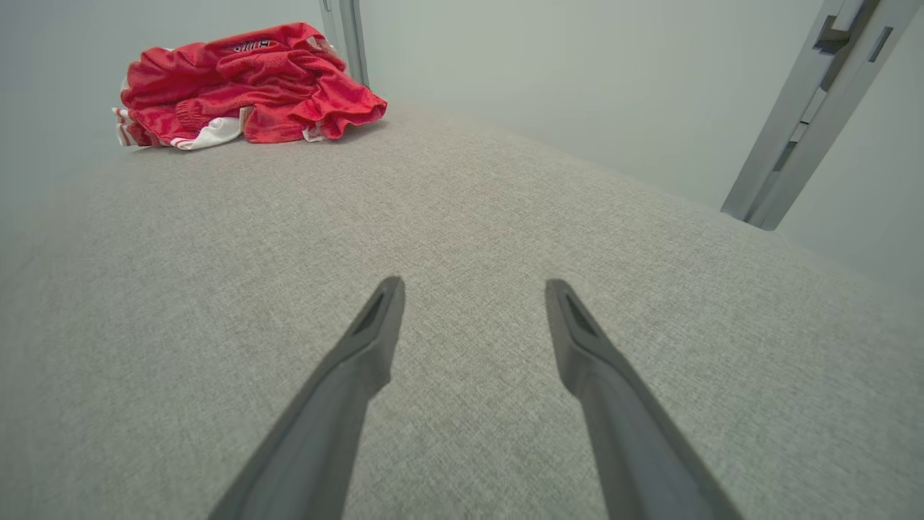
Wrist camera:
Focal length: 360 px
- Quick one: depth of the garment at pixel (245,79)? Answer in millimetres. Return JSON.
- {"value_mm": 361}
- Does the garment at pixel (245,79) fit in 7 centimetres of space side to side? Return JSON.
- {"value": false}
